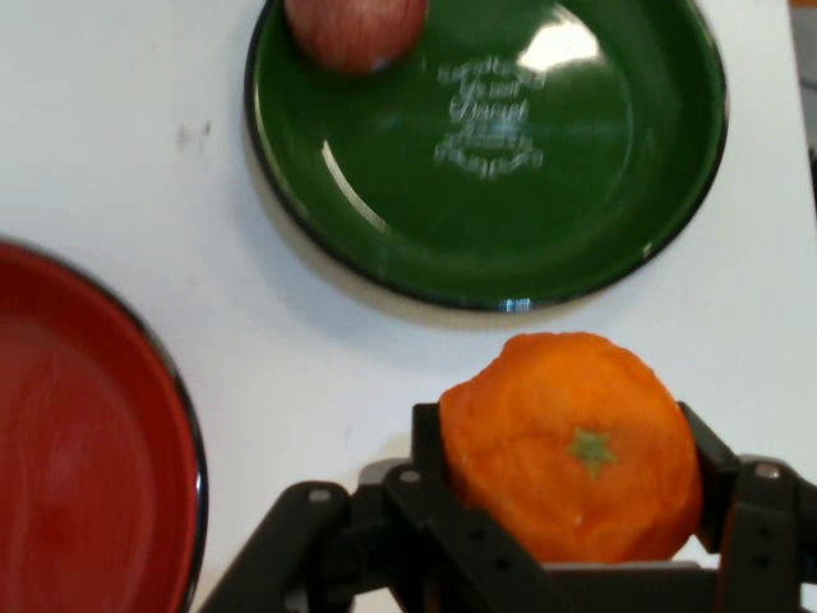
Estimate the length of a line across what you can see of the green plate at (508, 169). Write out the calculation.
Real size ≈ 21.2 cm
Edges: (258, 155), (720, 155)
Size in pixels = 720 - 258 = 462 px
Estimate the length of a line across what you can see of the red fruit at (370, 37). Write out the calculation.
Real size ≈ 5.9 cm
Edges: (294, 37), (419, 37)
Size in pixels = 419 - 294 = 125 px
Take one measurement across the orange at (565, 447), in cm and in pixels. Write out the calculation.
Real size ≈ 4.8 cm
Edges: (446, 447), (695, 447)
Size in pixels = 695 - 446 = 249 px
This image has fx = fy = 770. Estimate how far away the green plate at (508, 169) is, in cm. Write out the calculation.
Distance = focal length * real size / size in pixels = 770 * 21.2 / 462 = 35.3 cm
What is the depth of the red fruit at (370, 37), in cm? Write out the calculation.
Distance = focal length * real size / size in pixels = 770 * 5.9 / 125 = 36.3 cm
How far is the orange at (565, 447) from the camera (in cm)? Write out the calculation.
Distance = focal length * real size / size in pixels = 770 * 4.8 / 249 = 14.8 cm
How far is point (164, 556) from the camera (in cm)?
32.1
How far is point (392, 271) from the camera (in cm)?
34.6
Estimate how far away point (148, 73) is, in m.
0.394
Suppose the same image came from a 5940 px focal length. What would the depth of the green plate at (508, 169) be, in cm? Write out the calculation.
Distance = focal length * real size / size in pixels = 5940 * 21.2 / 462 = 272.6 cm
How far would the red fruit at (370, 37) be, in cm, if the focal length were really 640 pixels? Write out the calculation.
Distance = focal length * real size / size in pixels = 640 * 5.9 / 125 = 30.2 cm
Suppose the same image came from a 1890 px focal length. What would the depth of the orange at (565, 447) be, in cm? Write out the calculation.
Distance = focal length * real size / size in pixels = 1890 * 4.8 / 249 = 36.4 cm
